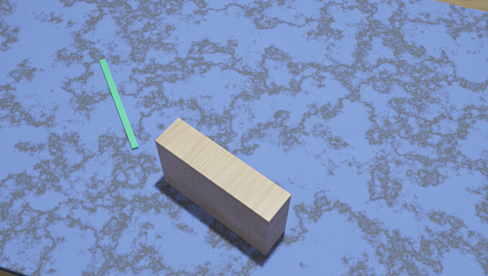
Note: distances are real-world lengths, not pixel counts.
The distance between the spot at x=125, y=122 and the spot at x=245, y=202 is 355 millimeters.
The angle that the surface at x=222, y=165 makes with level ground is 0 deg.
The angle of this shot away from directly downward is 32 deg.
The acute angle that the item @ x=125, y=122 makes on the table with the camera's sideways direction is 67 deg.
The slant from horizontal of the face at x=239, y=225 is 90 deg.
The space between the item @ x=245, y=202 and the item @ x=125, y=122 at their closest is 87 millimeters.
